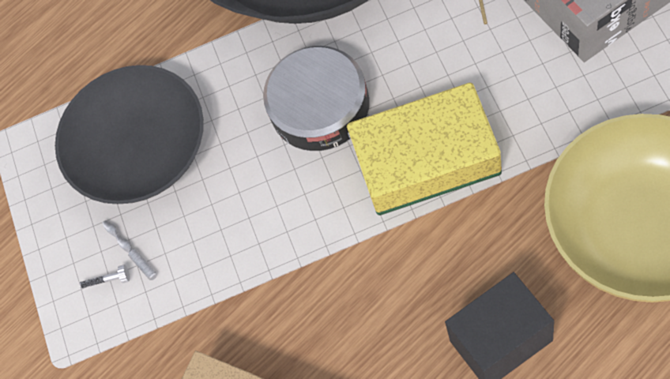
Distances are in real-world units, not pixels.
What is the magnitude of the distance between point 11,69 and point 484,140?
44.4 cm

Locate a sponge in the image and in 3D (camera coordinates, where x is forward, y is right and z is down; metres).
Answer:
[425, 148], at (0.850, 0.070, -0.032)

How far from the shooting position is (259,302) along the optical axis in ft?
2.846

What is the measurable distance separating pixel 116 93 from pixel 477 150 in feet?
1.054

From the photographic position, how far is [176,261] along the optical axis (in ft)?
2.925

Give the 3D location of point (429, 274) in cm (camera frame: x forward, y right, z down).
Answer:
(85.3, 7.4, 6.6)

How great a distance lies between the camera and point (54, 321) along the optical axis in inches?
34.98

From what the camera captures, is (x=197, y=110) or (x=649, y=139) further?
(x=197, y=110)

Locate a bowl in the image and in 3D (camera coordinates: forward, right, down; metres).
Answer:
(129, 134), at (0.942, -0.177, -0.047)

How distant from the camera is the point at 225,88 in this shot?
0.950 meters

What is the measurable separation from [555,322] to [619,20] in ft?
0.820

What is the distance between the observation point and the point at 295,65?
2.971ft

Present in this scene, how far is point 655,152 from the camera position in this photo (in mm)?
848

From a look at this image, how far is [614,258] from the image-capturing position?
32.65 inches

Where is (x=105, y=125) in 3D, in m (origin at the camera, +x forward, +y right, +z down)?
(0.948, -0.199, -0.055)

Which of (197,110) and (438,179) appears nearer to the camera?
(438,179)

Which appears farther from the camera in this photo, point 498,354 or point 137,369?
point 137,369

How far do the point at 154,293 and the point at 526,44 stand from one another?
37.0cm

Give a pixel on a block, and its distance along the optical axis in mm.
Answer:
[500,329], 770 mm

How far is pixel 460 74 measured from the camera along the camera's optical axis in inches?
36.08
